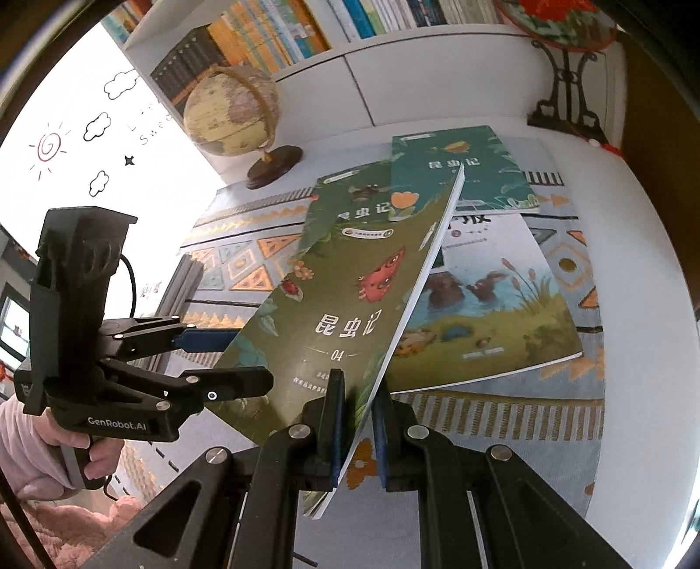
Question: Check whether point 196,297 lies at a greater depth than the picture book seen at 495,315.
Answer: yep

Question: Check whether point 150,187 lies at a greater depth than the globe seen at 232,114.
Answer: yep

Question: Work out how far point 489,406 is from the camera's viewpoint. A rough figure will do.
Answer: I'd estimate 0.17 m.

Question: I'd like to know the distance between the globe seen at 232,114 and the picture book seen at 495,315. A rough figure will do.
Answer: About 0.46 m apart.

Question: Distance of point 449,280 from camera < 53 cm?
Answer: yep

